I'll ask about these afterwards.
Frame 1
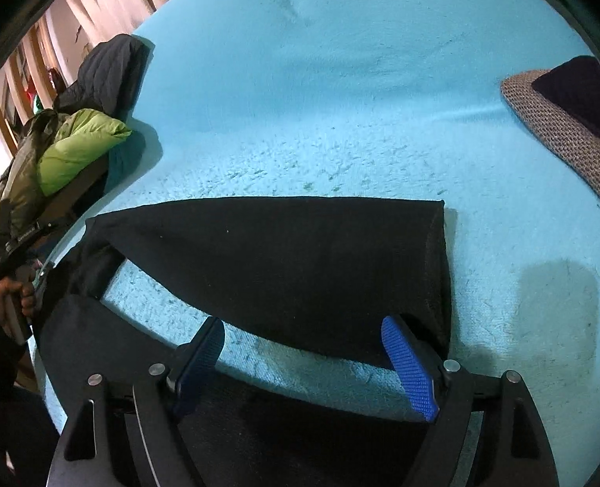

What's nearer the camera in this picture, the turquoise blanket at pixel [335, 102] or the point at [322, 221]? the point at [322, 221]
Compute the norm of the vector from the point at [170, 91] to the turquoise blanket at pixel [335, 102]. 40.7 centimeters
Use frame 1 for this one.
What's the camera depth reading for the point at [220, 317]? 14.6 centimeters
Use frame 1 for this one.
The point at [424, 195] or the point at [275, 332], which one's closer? the point at [275, 332]
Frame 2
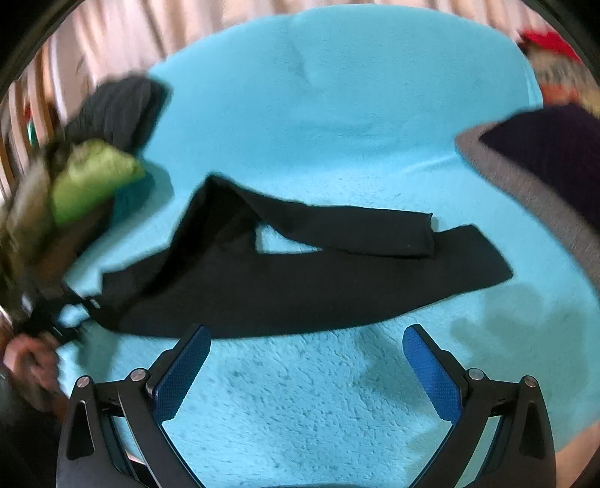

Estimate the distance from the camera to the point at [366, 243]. 28.8 centimeters
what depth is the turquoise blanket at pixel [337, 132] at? 47.9 centimeters
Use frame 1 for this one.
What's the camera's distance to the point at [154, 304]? 17.3 centimeters
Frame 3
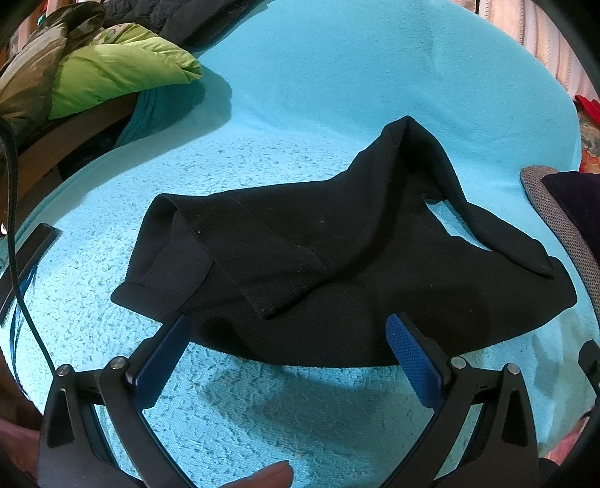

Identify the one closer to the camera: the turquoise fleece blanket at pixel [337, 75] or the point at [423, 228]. the point at [423, 228]
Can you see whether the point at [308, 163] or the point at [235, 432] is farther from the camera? the point at [308, 163]
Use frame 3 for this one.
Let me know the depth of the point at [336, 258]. 17.5 centimeters
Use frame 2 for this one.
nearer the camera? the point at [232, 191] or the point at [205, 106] the point at [232, 191]
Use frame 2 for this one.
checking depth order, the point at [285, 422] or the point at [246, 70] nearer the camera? the point at [285, 422]
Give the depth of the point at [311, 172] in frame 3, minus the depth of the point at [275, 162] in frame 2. -23.5 centimeters
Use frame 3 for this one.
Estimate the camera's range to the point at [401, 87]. 39.9 centimeters
